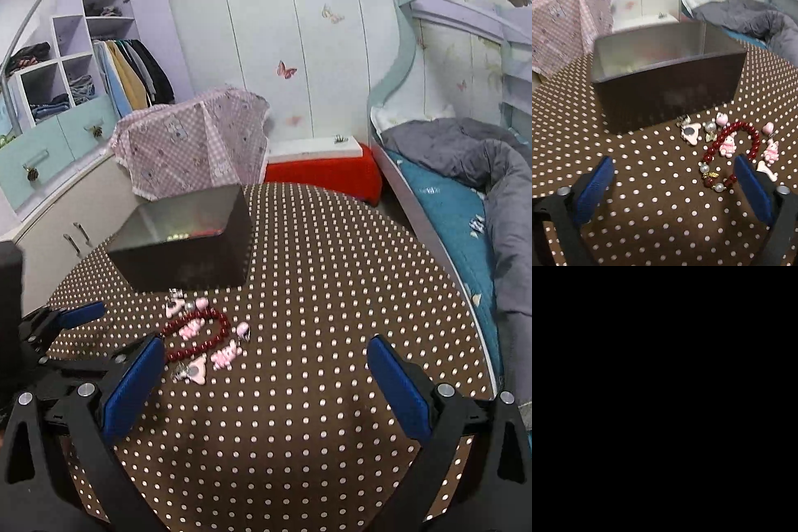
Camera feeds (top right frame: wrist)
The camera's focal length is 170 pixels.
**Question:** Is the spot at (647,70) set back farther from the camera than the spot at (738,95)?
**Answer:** no

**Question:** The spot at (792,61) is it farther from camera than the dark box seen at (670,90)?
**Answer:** yes

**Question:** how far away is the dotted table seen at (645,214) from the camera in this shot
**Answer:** The depth is 119 mm.

